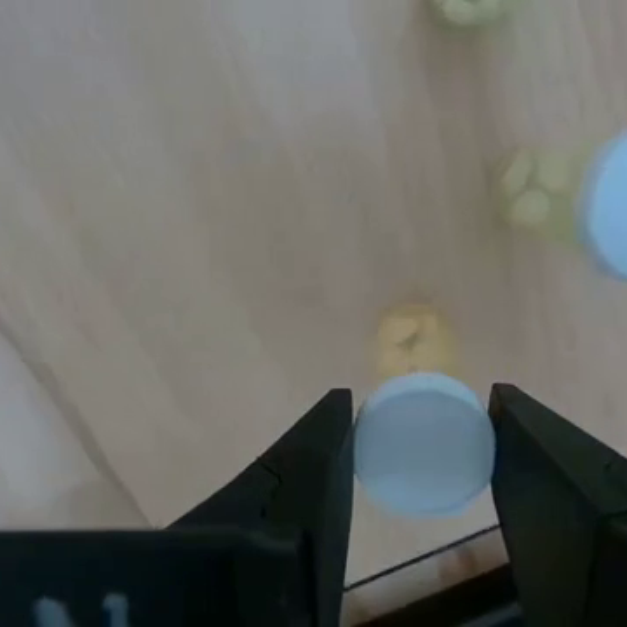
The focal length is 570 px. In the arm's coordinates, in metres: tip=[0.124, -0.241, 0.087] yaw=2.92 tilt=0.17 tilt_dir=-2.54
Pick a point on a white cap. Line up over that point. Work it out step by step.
White cap: pixel (425, 444)
Where the gripper would land: (409, 413)
Gap right in the picture ≈ 0.000 m
Gap up in the picture ≈ 0.001 m
Picture right, in the arm's axes = (cos(yaw), sin(yaw)) = (cos(2.92), sin(2.92)) = (-0.976, 0.220)
Picture up, in the arm's axes = (-sin(yaw), cos(yaw)) = (-0.220, -0.976)
Move = gap right × picture right + gap up × picture up = 0.000 × (-0.976, 0.220) + 0.001 × (-0.220, -0.976) = (0.000, -0.001) m
Goal = tip + move = (0.124, -0.241) + (0.000, -0.001) = (0.124, -0.242) m
Distance to move = √(0.000² + (-0.001)²) = 0.001 m
Lined up already (within 0.02 m)? 0.001 < 0.02, so yes
